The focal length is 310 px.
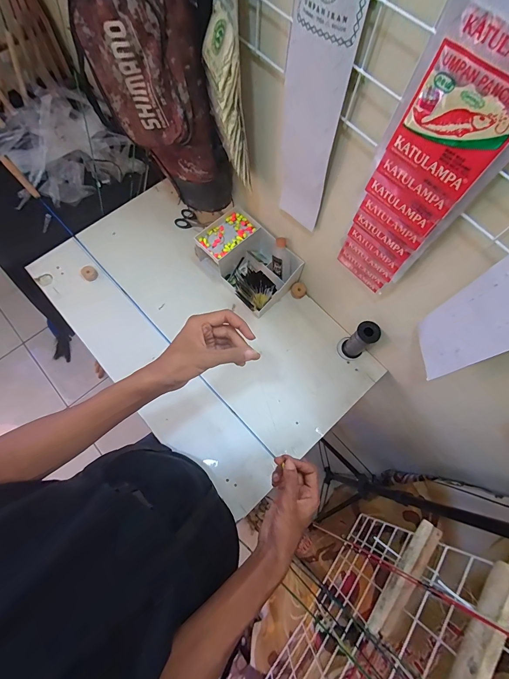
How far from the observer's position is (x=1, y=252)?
812 mm

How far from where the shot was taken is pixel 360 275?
22.45 inches

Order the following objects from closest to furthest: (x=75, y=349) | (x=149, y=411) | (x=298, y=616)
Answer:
(x=149, y=411) → (x=298, y=616) → (x=75, y=349)

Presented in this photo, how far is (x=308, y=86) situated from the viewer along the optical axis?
0.40 meters

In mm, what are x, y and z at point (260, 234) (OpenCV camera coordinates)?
(14, -255, 755)

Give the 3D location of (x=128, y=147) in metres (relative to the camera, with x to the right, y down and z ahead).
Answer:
(-0.366, -0.559, 0.901)

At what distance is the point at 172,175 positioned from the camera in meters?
0.71

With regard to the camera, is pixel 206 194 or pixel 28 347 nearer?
pixel 206 194

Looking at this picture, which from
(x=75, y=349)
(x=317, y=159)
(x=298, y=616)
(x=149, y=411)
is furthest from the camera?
(x=75, y=349)

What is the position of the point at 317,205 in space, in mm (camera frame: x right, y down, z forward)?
(110, -232, 540)

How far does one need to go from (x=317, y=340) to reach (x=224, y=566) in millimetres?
485

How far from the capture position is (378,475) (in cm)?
126.1

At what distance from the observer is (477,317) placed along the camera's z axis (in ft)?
1.29

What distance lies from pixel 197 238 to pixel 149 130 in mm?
232

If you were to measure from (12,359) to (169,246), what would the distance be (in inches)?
43.92

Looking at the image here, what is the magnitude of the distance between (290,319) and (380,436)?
0.67m

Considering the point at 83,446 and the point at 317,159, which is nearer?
the point at 83,446

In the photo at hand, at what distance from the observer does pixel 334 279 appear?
31.78 inches

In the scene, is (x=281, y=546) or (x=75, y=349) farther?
(x=75, y=349)

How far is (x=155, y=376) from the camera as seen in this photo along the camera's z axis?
37.7cm

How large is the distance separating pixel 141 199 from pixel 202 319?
0.67 m

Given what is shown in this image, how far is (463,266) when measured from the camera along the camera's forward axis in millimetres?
426

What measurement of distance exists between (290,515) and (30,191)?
3.377 ft
